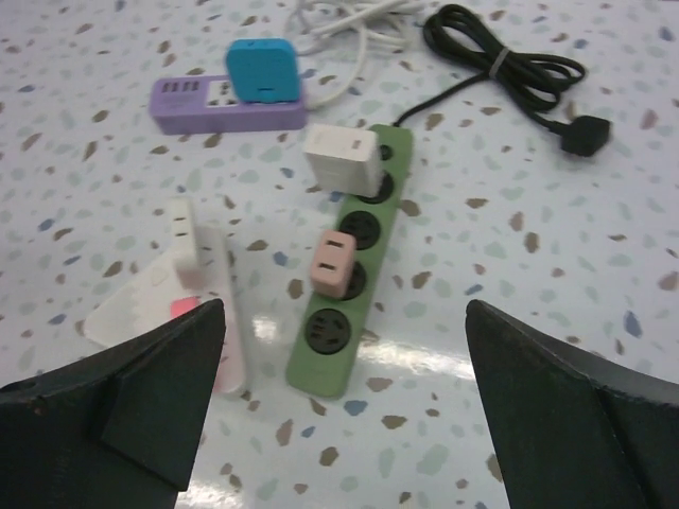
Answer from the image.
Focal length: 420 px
<question>how far do I still have to push forward to be even with the green power strip at 319,371
Reply in plain English.</question>
<answer>Roughly 5.6 cm.</answer>
<question>distance left right from fingers to the green power strip at 319,371? Reply in plain English.</question>
<answer>Probably 2.0 cm to the left.</answer>
